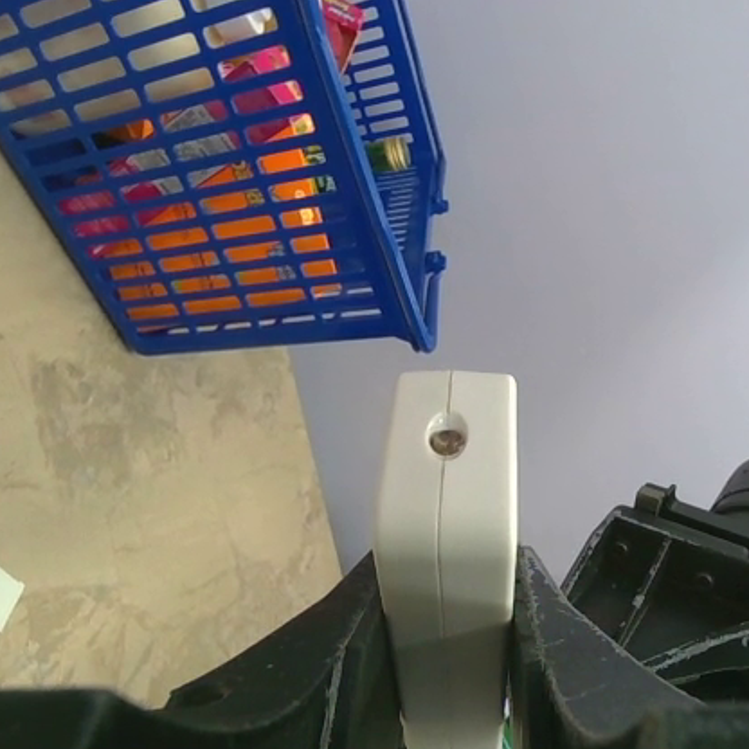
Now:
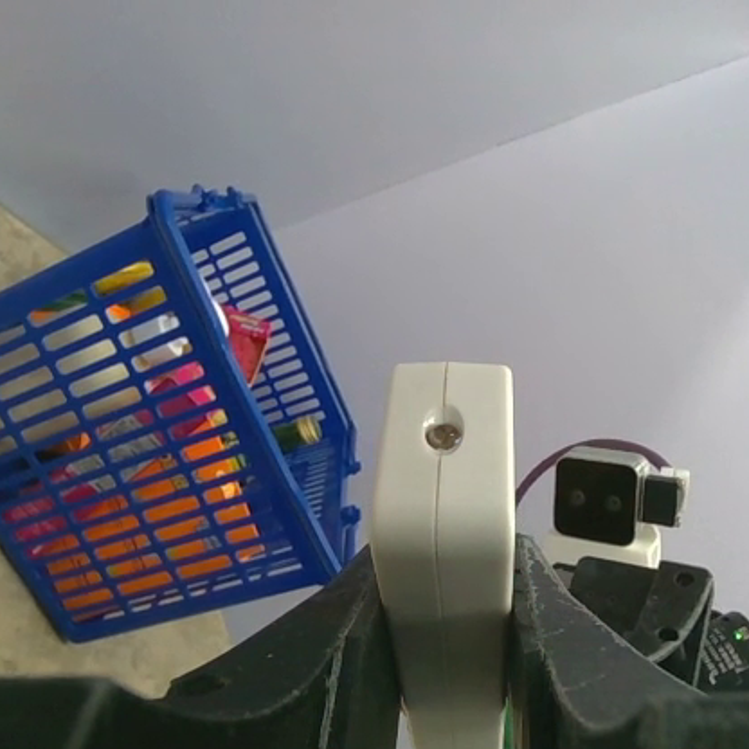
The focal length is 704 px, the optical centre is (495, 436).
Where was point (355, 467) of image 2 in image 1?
[442, 206]
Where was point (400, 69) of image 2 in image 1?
out of view
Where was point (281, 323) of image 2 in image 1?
[375, 13]
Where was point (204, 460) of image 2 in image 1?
[283, 175]
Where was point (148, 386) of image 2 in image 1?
[222, 69]
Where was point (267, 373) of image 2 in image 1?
[353, 76]
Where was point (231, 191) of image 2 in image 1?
out of view
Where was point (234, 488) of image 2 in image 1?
[314, 215]
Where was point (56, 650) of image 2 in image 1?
[121, 359]
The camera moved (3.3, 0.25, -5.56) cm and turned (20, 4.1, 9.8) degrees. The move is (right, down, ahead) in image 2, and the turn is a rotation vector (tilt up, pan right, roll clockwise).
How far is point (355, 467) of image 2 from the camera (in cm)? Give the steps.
In image 1: (442, 206)
Lens distortion: small
Corrected for the turn = (442, 206) rotated by (-20, -4.1, -9.8) degrees = (378, 474)
Parallax in x = 378 - 355 = 23 px
Pixels from centre = 378 - 495 = -117 px
Depth = (focal length × move right - pixels from centre × move ahead) / parallax = (704 × 3.3 - (-117) × (-5.56)) / 23 = (2323.2 - 650.52) / 23 = 1672.68 / 23 = 72.7 cm
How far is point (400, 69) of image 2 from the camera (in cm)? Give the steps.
In image 1: out of view, so can't triangulate
Depth by eye ≈ 71.8 cm
